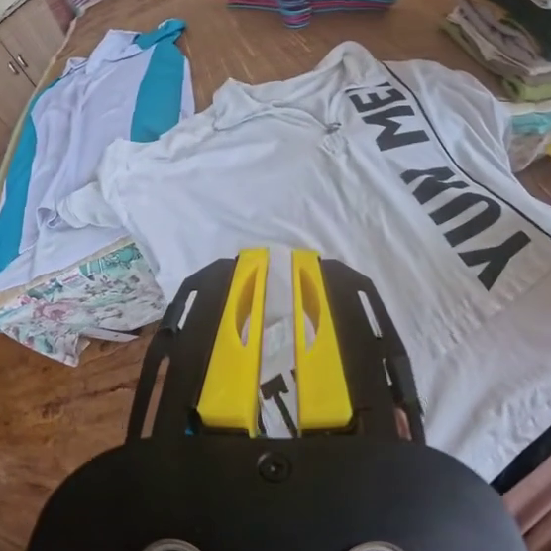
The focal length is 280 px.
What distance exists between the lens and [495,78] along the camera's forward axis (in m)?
0.363

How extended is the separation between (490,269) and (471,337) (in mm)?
76

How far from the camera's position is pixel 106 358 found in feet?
2.779

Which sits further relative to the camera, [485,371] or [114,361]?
[114,361]

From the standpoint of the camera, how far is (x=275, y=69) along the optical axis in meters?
0.410

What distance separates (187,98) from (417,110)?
378 millimetres

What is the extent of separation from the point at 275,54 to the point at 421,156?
355 millimetres

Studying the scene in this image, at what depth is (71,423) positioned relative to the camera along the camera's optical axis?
0.788m

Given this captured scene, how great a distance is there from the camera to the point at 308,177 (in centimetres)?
31.9

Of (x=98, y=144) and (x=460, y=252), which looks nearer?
(x=460, y=252)

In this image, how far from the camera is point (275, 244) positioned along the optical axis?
0.982 feet

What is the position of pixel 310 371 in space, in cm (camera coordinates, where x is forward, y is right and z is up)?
(7.3, 0.9, -2.6)

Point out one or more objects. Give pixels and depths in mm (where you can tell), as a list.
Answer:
- white short sleeve shirt [361, 200]: 296 mm
- wooden table [18, 418]
- floral cloth [82, 302]: 424 mm

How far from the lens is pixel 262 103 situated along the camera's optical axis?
362 mm

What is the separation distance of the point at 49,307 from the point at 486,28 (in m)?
1.002

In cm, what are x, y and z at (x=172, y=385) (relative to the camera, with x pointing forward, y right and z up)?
(7.0, -2.7, -3.0)

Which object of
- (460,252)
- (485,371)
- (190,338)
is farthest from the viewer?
(460,252)

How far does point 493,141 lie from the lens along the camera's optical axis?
0.307 meters
